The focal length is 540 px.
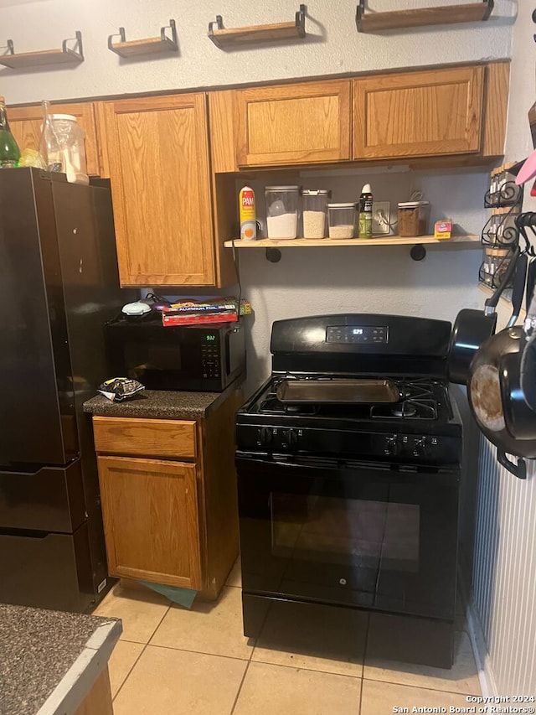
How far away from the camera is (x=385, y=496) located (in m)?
1.70

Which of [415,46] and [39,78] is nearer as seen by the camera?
[415,46]

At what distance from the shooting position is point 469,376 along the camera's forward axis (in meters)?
1.09

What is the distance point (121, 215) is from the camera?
6.97 ft

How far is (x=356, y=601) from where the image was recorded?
180 centimetres

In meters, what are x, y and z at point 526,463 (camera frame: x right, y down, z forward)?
(0.60, 0.25, 1.25)

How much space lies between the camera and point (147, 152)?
205 cm

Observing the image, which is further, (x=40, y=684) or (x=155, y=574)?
(x=155, y=574)

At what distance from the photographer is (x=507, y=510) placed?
1.52 metres

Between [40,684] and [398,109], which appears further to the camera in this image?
[398,109]

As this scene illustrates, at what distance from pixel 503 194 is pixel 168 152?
120 centimetres

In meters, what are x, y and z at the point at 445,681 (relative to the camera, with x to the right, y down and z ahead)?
(0.59, 1.08, 1.79)

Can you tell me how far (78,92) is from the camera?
6.89 ft

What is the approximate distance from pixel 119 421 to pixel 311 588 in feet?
3.00

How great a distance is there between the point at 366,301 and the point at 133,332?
3.18 ft

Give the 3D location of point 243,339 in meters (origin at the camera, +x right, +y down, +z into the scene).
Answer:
(-0.11, -0.08, 2.37)

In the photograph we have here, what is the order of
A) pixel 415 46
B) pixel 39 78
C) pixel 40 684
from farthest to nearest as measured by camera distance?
pixel 39 78, pixel 415 46, pixel 40 684

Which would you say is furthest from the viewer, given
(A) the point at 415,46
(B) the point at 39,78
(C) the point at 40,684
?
(B) the point at 39,78

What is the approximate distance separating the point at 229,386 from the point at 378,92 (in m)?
1.21

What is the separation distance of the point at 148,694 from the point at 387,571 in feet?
2.93

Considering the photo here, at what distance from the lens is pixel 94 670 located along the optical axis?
74cm

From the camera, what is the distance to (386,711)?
169 centimetres

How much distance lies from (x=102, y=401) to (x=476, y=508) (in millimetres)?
1506
